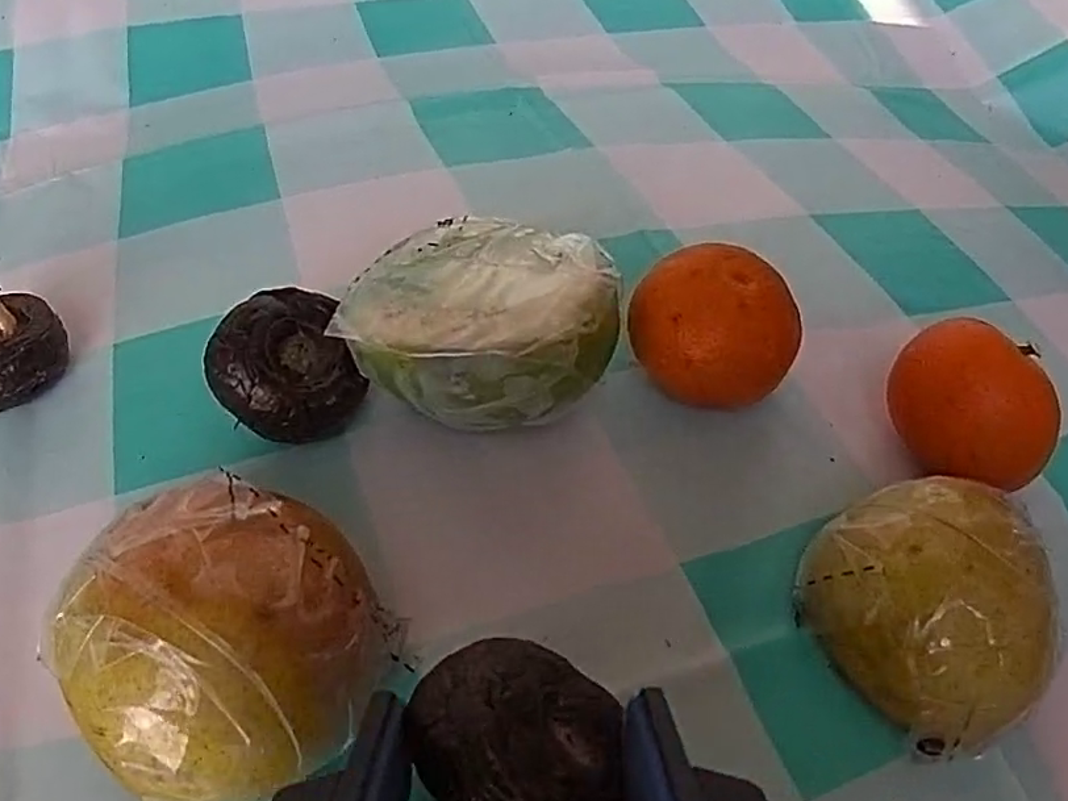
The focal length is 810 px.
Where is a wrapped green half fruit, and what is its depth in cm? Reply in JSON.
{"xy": [484, 321], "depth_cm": 15.6}
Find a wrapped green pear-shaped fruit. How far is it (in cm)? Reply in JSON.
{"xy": [935, 624], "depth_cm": 13.5}
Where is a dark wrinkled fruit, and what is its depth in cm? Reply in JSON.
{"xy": [521, 756], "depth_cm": 11.0}
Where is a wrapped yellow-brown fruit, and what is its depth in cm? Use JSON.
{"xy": [216, 637], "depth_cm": 11.8}
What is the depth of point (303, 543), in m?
0.137
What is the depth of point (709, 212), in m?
0.253
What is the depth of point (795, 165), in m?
0.282
